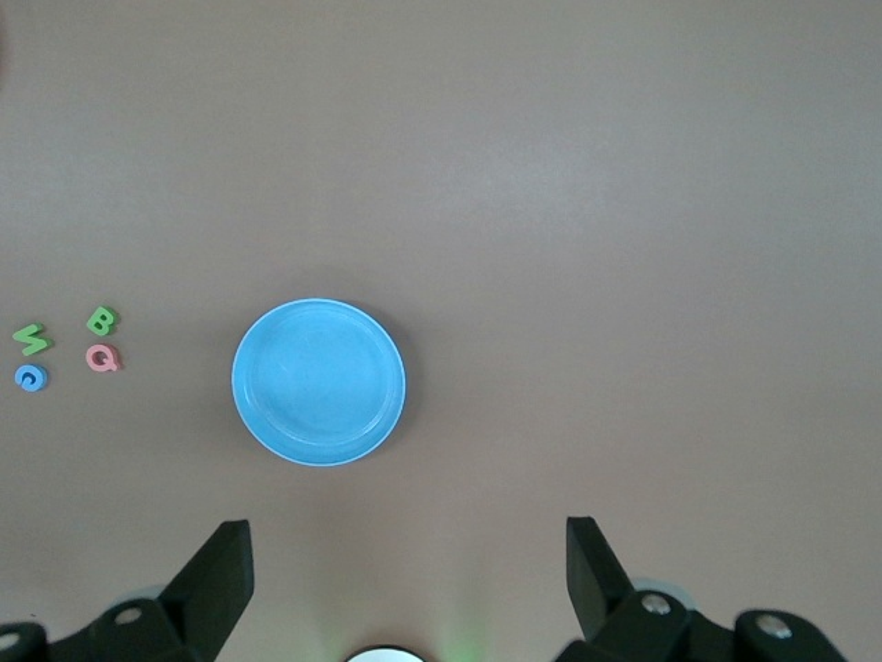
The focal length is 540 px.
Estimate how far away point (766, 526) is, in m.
0.663
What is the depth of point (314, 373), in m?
0.626
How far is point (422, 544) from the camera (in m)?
0.668
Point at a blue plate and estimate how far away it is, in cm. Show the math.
Position in the image: (317, 366)
Edges: (232, 382), (404, 382)
Size in pixels = 404 - 232 = 172 px
True size ~ 19.6 cm
Distance from the camera = focal length * true size / size in pixels = 540 * 19.6 / 172 = 61.5 cm
